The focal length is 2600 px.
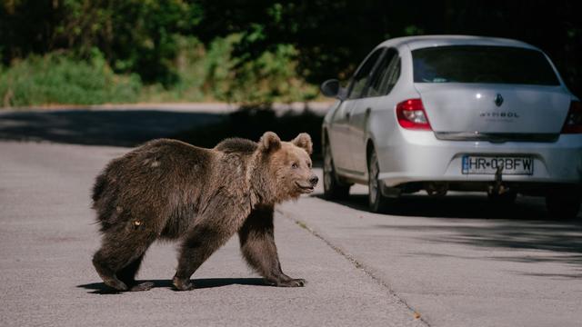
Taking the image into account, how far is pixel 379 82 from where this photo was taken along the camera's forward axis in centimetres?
2842

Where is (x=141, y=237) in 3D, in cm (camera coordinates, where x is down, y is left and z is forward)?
(46, 93, 1617)

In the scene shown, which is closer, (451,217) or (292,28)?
(451,217)

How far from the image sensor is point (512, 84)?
2655 cm

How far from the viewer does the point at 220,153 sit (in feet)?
56.5

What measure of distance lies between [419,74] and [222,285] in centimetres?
975

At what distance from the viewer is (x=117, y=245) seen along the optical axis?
16.1 m

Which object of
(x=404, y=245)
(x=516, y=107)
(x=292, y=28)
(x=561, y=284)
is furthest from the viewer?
(x=292, y=28)

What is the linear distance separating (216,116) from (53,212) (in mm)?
51397

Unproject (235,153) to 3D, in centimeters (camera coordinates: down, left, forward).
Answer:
(-7, 37, 1717)

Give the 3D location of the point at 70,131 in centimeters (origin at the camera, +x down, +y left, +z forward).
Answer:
(-81, 552, 6519)

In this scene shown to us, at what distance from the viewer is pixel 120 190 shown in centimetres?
1645

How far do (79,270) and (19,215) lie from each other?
832 centimetres

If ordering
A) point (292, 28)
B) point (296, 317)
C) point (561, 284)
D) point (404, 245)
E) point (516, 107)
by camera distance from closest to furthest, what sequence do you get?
1. point (296, 317)
2. point (561, 284)
3. point (404, 245)
4. point (516, 107)
5. point (292, 28)

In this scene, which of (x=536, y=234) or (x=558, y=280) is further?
(x=536, y=234)

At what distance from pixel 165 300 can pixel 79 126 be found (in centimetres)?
5245

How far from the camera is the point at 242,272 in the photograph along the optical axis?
1872 centimetres

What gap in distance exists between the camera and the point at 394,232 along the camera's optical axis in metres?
23.9

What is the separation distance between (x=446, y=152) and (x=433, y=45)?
7.91ft

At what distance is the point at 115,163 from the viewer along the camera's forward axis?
1677 cm

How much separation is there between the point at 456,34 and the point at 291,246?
2579cm

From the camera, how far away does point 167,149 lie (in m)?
17.0

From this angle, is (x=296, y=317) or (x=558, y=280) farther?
(x=558, y=280)
